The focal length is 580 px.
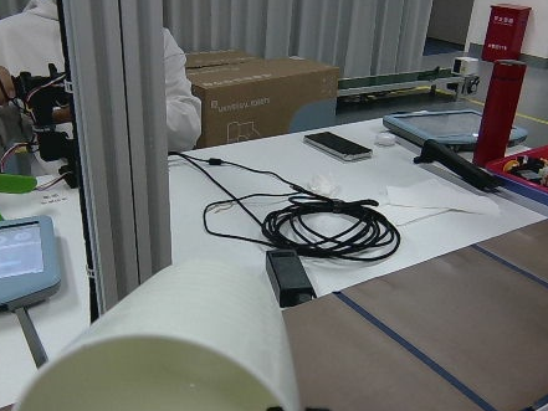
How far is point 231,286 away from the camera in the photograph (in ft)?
0.612

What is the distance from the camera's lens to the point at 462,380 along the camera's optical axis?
0.548 metres

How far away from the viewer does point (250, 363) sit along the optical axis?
0.440 feet

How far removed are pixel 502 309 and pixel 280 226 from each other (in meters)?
0.407

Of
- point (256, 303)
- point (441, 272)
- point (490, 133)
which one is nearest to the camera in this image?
point (256, 303)

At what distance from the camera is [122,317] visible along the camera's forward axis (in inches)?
6.17

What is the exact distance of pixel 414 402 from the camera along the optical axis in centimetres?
51.9

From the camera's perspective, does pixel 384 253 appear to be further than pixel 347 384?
Yes

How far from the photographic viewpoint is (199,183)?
113.4 centimetres

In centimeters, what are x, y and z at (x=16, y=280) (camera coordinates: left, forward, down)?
(33.6, 74.2, 9.7)

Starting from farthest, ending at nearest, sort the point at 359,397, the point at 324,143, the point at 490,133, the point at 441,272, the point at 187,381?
the point at 324,143, the point at 490,133, the point at 441,272, the point at 359,397, the point at 187,381

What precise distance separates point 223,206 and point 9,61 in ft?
2.269

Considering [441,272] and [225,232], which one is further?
[225,232]

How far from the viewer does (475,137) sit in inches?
53.15

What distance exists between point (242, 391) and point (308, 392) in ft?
1.139

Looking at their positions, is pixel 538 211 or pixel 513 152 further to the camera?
pixel 513 152

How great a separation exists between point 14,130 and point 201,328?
130.4 cm

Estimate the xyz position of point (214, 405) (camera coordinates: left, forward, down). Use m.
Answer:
(0.021, 0.198, 0.070)

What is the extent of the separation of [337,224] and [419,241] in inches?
5.49

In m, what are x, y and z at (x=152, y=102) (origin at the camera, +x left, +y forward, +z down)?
(0.089, 0.426, -0.076)

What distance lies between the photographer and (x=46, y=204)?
1016 millimetres

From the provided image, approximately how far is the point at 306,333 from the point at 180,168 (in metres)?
0.677

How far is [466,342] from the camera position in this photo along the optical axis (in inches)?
23.69
